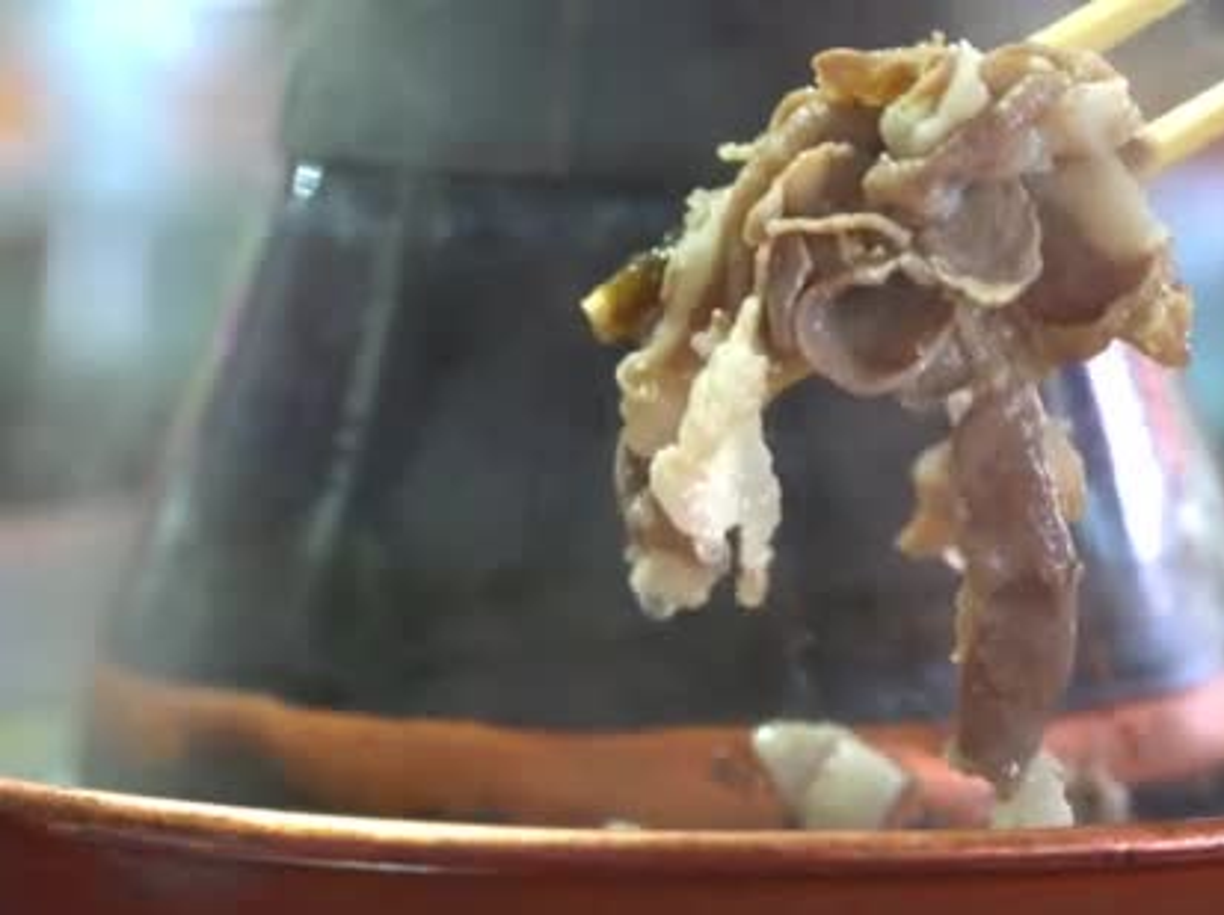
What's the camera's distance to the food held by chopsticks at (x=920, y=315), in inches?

21 in

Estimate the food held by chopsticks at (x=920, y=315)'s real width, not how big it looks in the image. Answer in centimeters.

8 cm

